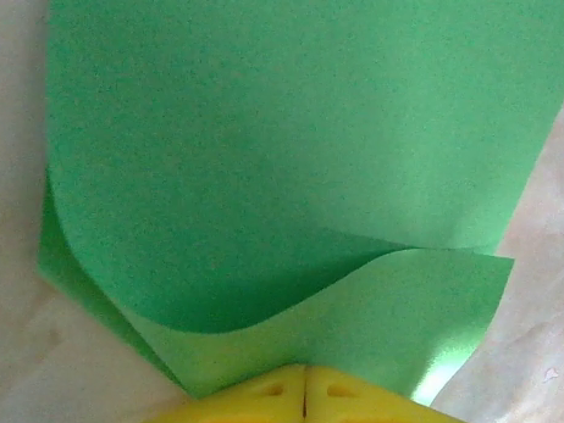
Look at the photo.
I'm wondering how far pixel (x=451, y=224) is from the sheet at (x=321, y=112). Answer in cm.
Just about 4.6 cm.
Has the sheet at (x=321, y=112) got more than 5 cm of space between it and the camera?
Yes
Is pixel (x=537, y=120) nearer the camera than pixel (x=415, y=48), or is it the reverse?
That's pixel (x=415, y=48).
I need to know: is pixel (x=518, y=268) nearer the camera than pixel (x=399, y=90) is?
No
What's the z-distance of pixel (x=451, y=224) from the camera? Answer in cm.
Estimated at 10.1 cm.
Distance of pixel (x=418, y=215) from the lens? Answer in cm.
Looks like 9.3 cm.
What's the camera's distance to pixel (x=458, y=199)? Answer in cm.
Estimated at 9.9 cm.
